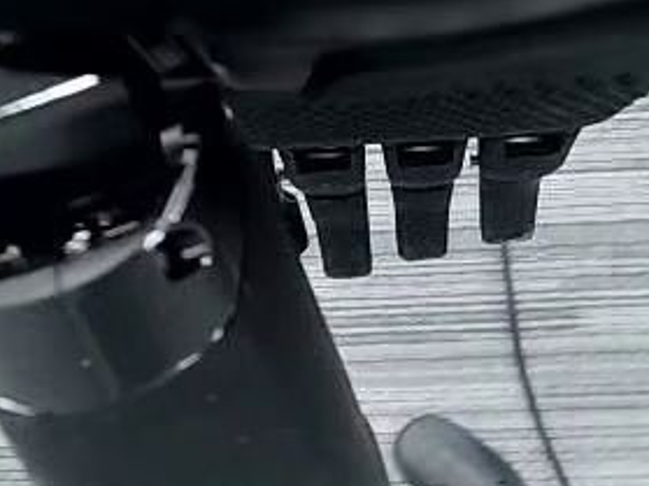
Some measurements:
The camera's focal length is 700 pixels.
Between the spot at (266, 298) and the spot at (547, 426), the greater distance from the camera belongs to the spot at (547, 426).
Going straight from the spot at (275, 91) to the spot at (547, 426) covers 0.56 meters.
Along the viewing axis, the spot at (622, 205) lies beyond the spot at (152, 433) by 0.53 meters.
